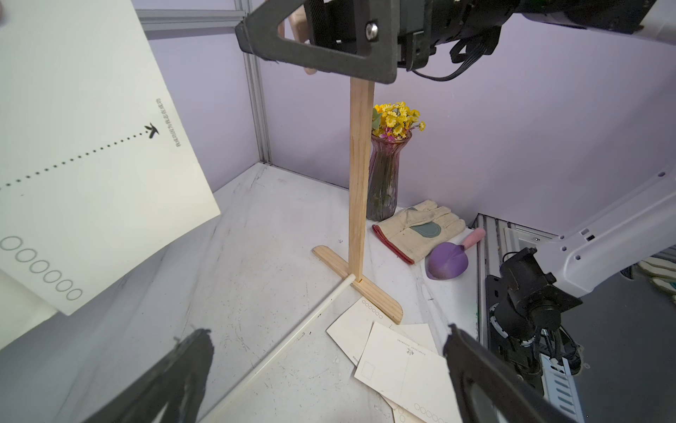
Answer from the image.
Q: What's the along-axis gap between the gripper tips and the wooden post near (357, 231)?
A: 11.5 inches
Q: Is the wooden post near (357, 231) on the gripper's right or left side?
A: right
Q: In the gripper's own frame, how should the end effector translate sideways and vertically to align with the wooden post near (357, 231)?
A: right: 1.7 inches / down: 5.3 inches
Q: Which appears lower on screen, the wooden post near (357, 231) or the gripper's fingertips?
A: the gripper's fingertips
